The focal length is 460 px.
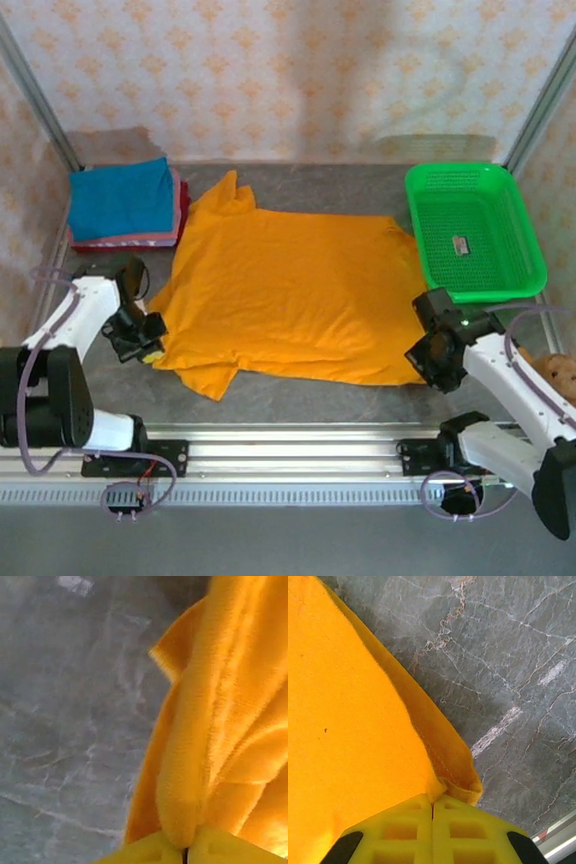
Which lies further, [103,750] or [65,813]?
[65,813]

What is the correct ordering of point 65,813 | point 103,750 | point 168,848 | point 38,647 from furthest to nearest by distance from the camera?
point 65,813 > point 103,750 > point 38,647 > point 168,848

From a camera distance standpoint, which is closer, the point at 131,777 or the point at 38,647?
the point at 38,647

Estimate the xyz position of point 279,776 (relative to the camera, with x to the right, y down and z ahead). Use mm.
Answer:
(43, 18, 142)

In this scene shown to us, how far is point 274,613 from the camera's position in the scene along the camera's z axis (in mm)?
111

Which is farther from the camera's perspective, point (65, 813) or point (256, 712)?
point (65, 813)

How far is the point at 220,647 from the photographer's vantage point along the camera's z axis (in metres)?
0.104

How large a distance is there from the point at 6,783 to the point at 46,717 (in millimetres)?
34

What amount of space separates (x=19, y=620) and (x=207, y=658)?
0.051 m

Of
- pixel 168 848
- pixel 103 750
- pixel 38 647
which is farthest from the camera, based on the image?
pixel 103 750

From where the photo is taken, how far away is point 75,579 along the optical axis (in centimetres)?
11.1

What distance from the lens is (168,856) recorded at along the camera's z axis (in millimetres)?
80

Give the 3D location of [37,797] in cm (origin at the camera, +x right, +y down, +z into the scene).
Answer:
(-3.6, 2.6, 16.4)

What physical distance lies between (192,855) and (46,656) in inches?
2.79

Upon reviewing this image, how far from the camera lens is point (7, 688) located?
133 mm

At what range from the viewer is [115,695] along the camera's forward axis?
13.4 cm

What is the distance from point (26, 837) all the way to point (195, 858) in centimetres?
11.6

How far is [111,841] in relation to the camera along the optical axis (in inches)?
7.08

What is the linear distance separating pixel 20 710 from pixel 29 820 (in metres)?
0.052

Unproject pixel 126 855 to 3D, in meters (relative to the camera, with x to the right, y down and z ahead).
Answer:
(-0.003, 0.023, 0.080)

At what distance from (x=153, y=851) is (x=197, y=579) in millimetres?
65

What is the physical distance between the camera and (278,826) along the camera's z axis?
0.149m

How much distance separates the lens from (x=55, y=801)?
164 mm
